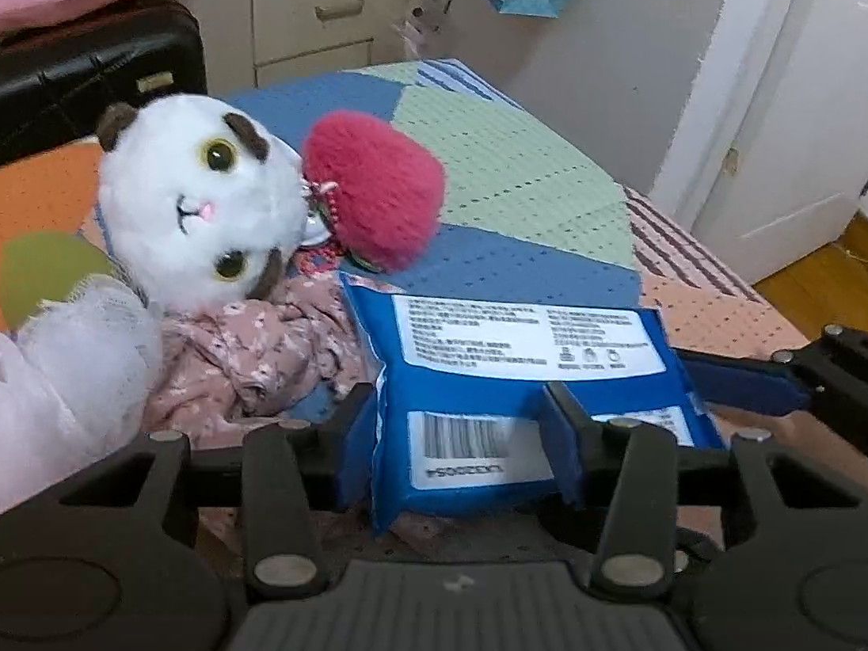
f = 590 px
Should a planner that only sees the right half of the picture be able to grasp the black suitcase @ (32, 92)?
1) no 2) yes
1) no
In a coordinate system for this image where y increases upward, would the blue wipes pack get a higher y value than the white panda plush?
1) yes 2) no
2) no
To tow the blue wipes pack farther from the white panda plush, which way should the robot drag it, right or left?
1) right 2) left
1) right
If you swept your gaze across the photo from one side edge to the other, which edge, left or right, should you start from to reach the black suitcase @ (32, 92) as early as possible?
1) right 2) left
2) left
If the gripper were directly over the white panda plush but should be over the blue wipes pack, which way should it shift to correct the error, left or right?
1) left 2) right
2) right
